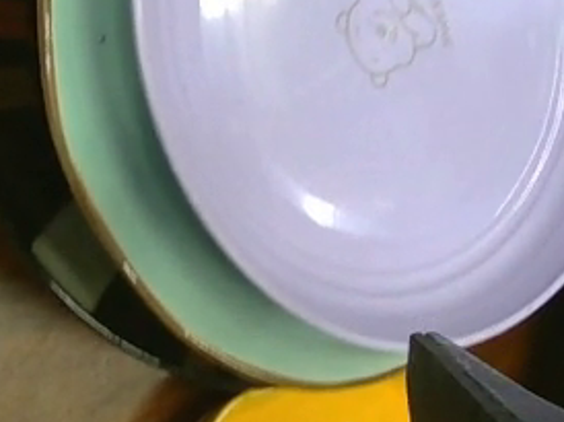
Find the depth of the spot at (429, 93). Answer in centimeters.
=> About 27 cm
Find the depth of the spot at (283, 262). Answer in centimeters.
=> About 23 cm
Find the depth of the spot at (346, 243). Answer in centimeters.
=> About 25 cm
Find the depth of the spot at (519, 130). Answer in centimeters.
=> About 29 cm
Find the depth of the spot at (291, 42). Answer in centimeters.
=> About 24 cm
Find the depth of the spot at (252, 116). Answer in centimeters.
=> About 23 cm
